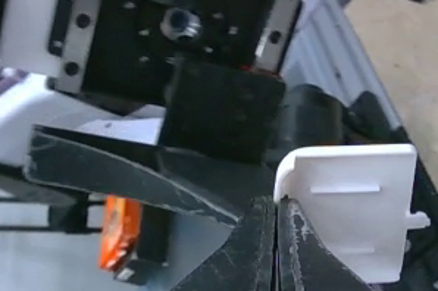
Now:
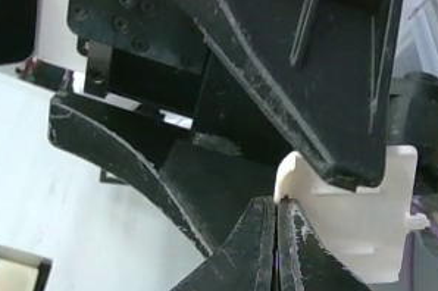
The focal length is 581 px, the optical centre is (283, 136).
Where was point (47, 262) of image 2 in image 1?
out of view
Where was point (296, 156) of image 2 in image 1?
moved
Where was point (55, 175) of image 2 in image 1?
out of view
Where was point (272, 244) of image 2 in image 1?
on the gripper
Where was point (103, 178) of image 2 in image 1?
out of view
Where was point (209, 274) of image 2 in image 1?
on the gripper
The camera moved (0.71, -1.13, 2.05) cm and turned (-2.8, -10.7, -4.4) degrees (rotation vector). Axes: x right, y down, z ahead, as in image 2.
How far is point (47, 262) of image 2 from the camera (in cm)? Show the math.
Same point in image 1: out of view, so can't triangulate
Estimated depth ≈ 232.0 cm
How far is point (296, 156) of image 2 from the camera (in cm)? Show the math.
Same point in image 1: it moved, so can't triangulate
Estimated depth ≈ 13.9 cm
